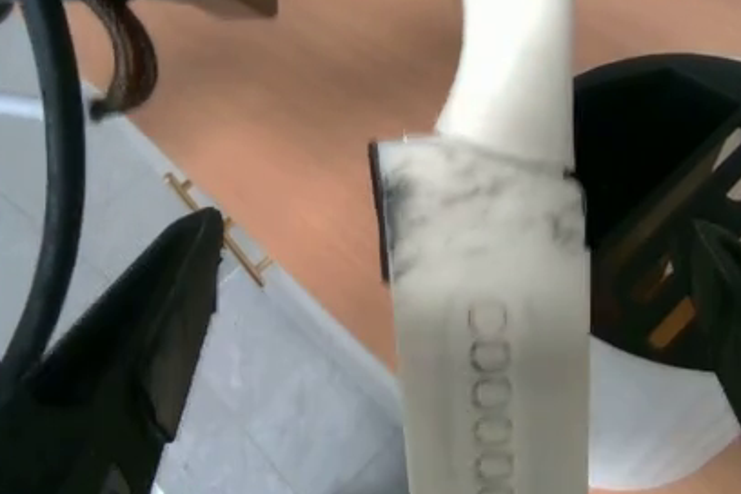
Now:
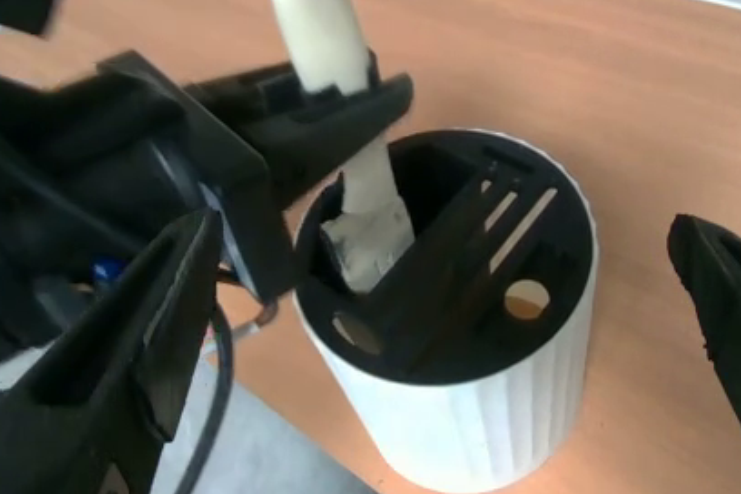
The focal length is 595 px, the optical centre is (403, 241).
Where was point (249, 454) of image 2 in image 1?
[295, 395]
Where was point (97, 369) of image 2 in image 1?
on the gripper
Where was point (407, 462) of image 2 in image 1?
hidden
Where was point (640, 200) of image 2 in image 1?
out of view
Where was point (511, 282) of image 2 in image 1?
out of view
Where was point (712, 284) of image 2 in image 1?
on the gripper
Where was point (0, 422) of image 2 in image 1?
on the gripper
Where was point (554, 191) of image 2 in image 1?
out of view
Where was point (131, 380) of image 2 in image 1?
on the gripper
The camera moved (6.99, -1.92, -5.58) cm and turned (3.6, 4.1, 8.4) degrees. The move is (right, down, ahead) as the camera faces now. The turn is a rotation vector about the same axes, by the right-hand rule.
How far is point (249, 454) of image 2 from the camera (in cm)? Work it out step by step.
Same point in image 1: (295, 395)
Lens distortion: small
Without the rotation = (295, 395) rotated by (-3.6, -4.1, -8.4) degrees = (275, 456)
Parallax in x = 275 − 249 = 26 px
Pixels from centre = 275 − 403 = -128 px
Depth = (focal length × move right − pixels from centre × move ahead) ÷ parallax = (595 × 6.99 − (-128) × (-5.58)) ÷ 26 = (4159.05 − 714.24) ÷ 26 = 3444.81 ÷ 26 = 132.5 cm
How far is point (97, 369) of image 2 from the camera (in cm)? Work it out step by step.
Same point in image 1: it moves with the camera, so can't triangulate
Depth ≈ 8.4 cm
